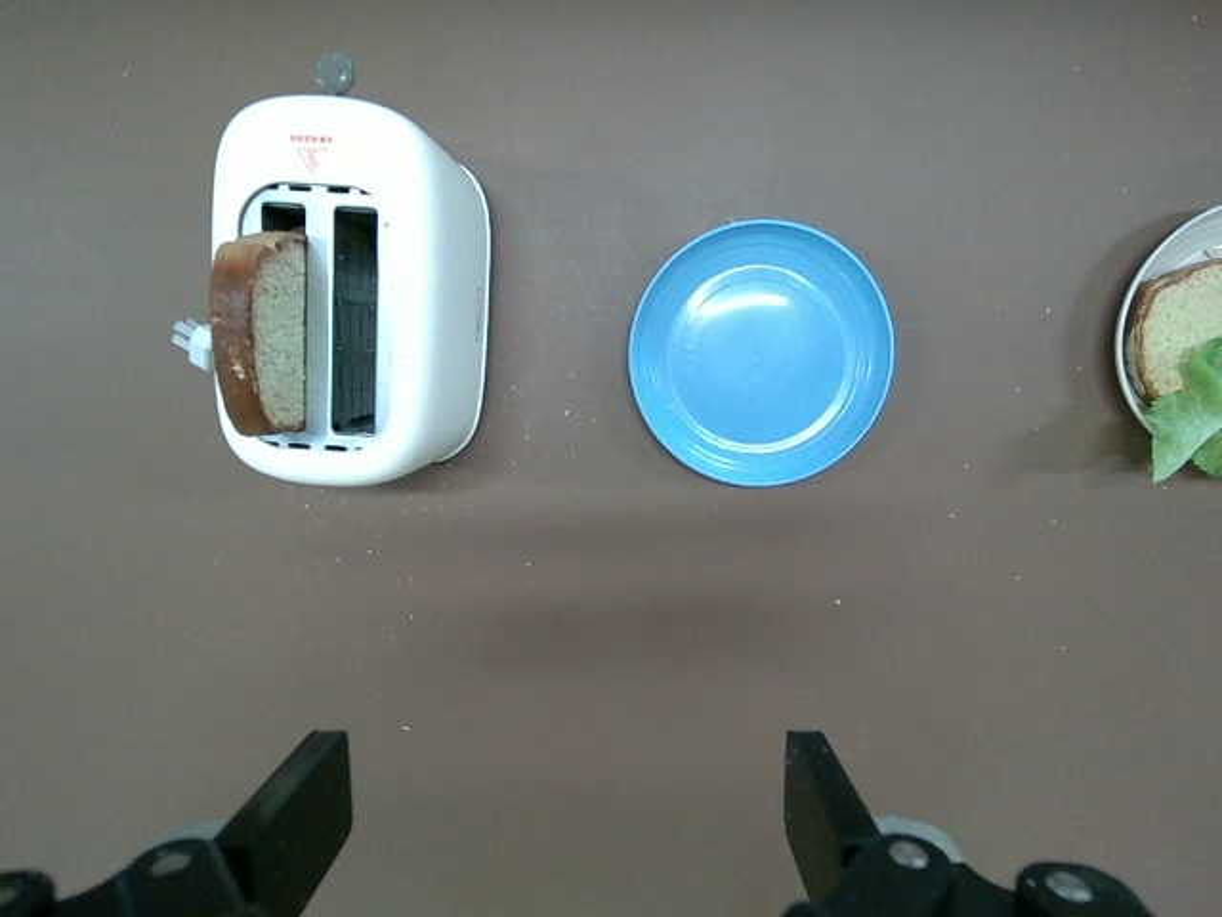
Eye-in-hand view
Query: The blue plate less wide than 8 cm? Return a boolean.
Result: false
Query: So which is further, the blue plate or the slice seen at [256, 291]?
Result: blue plate
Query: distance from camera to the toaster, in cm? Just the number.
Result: 41.5
